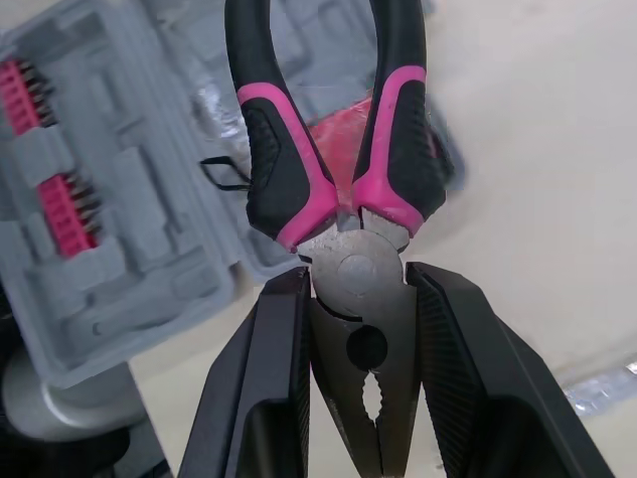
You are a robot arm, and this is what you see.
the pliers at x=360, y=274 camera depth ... 0.085 meters
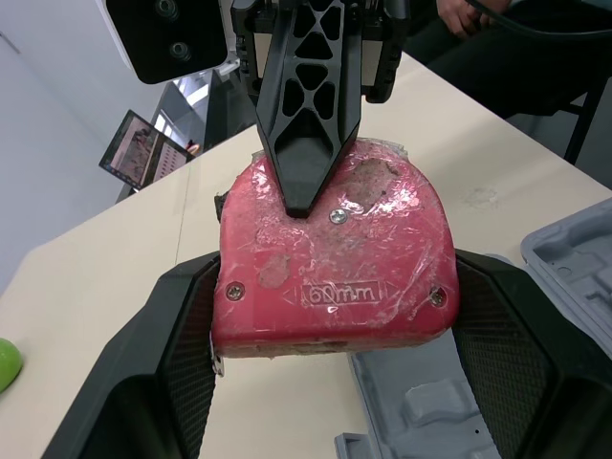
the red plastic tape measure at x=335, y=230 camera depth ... 0.087 meters
